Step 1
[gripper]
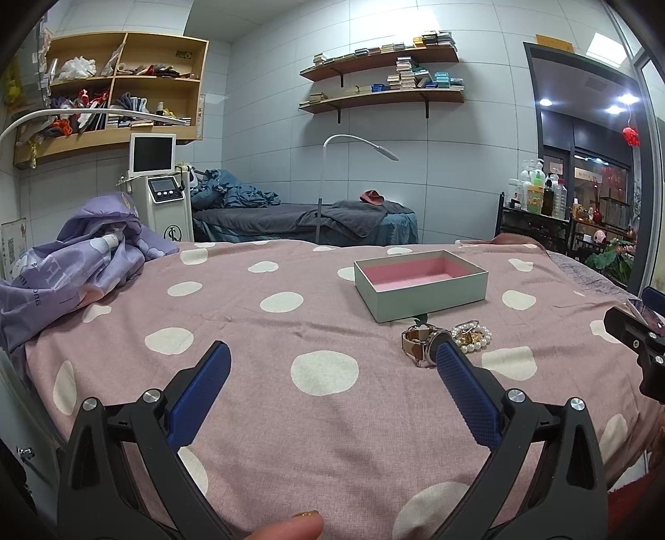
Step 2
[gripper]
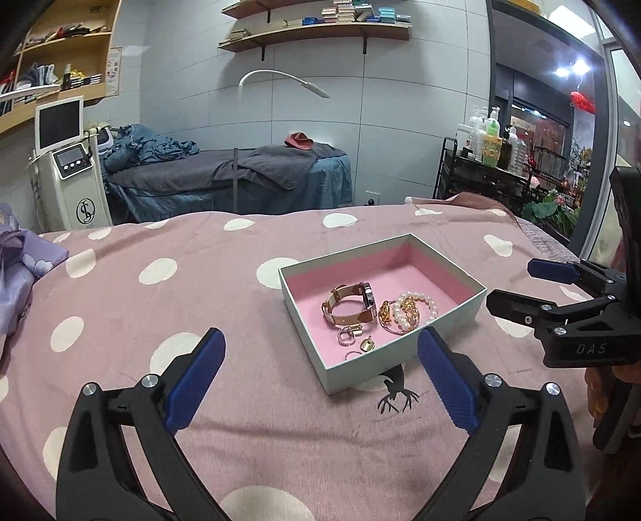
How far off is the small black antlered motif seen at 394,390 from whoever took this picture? About 196 millimetres from the camera.
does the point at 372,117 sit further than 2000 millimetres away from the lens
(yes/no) No
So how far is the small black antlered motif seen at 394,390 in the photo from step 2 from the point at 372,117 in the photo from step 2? Around 1408 millimetres.
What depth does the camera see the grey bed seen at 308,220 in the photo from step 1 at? The depth is 1191 millimetres.
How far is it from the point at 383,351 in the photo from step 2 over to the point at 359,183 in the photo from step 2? Close to 1387 millimetres.
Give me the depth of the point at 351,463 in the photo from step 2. About 137 millimetres from the camera.
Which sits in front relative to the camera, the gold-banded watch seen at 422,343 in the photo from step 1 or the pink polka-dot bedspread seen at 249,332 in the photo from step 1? Going with the gold-banded watch.
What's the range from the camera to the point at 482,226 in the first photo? That's 1371 millimetres.
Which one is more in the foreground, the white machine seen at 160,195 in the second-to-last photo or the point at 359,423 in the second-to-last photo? The point at 359,423 in the second-to-last photo is nearer.
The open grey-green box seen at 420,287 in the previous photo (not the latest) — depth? About 346 millimetres from the camera.
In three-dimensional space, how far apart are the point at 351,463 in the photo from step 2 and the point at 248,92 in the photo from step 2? Around 1881 millimetres.
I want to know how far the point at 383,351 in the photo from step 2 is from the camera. That's 190 millimetres.
